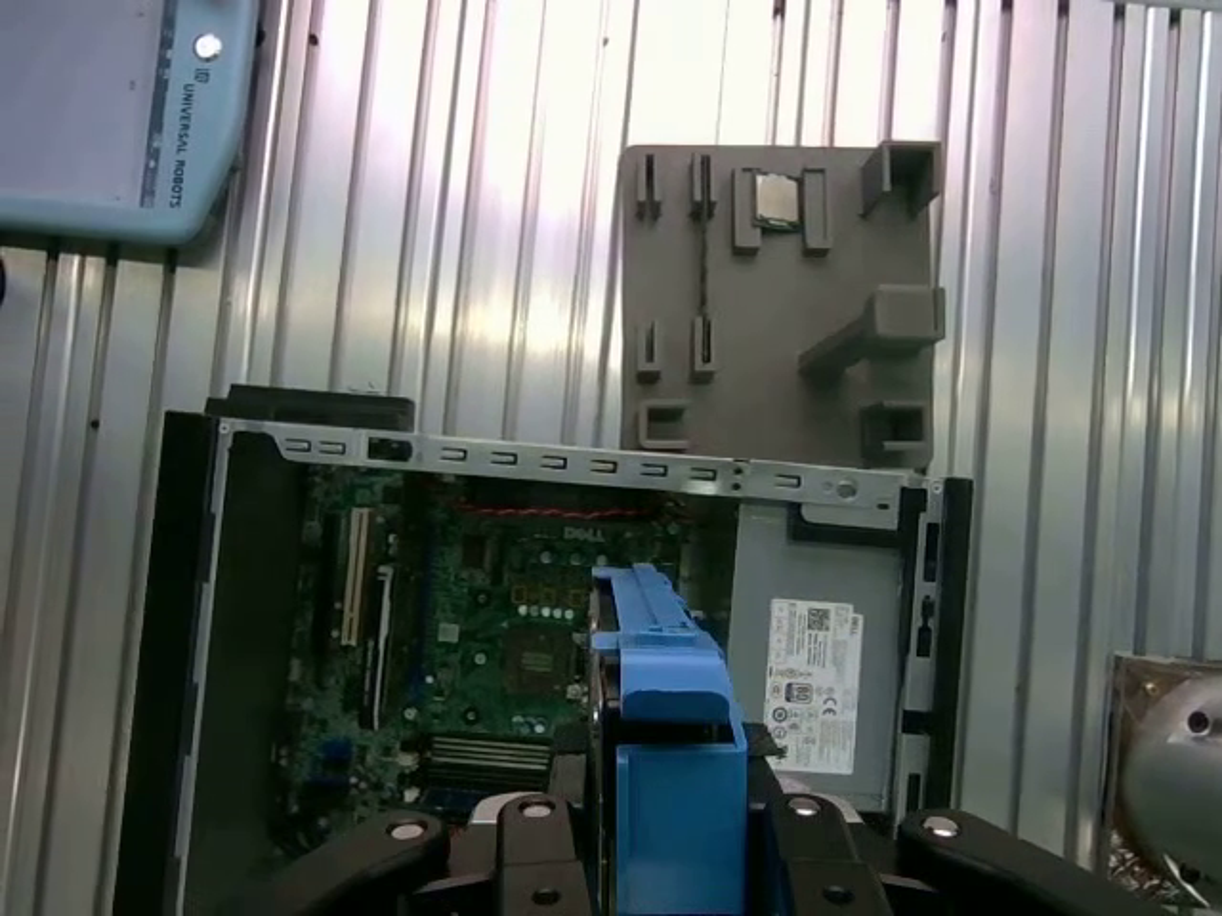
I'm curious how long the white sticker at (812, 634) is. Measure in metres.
0.077 m
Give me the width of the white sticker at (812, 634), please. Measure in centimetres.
4.1 cm
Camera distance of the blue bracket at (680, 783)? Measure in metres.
0.122 m
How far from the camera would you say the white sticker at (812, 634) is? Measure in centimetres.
34.7 cm
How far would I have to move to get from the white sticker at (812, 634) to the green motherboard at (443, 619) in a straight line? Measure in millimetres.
243 mm
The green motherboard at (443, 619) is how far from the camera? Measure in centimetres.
48.5 cm
